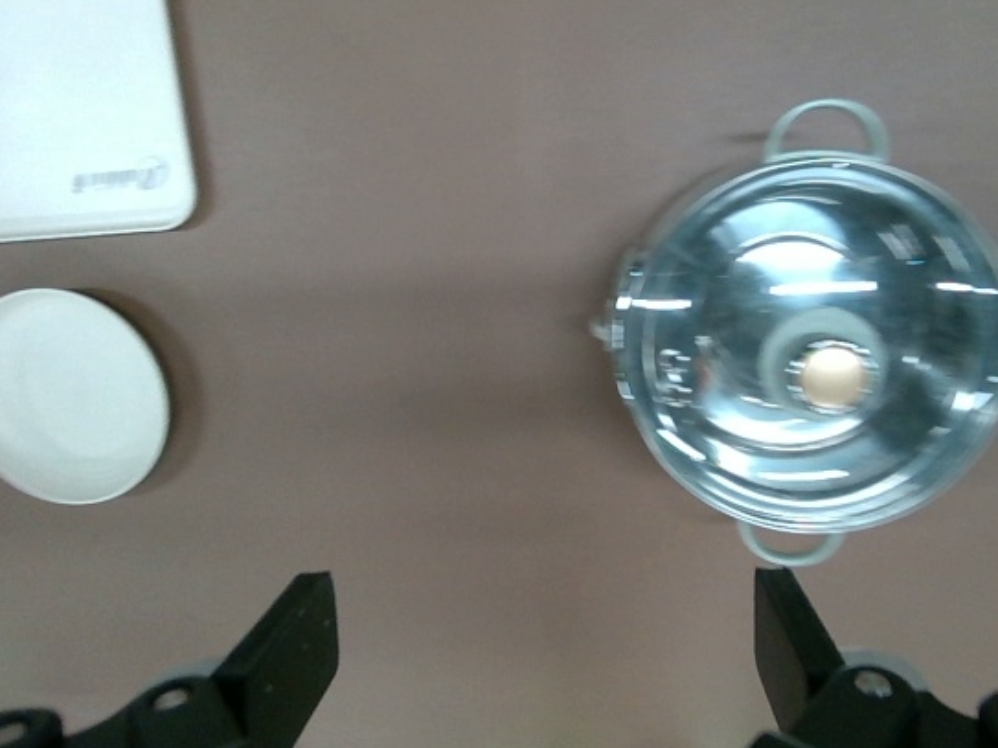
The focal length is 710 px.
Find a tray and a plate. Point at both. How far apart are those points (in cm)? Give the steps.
Tray: at (83, 100), depth ≈ 59.3 cm
Plate: at (74, 397), depth ≈ 64.7 cm
Offset in the image plane ≈ 26.1 cm
Depth offset = 64.7 − 59.3 = 5.4 cm
Straight-line distance = √(offset in the image plane² + depth offset²) = √(26.1² + 5.4²) = 26.7 cm
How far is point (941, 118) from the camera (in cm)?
53.1
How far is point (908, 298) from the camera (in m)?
0.497
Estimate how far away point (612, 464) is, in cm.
61.0
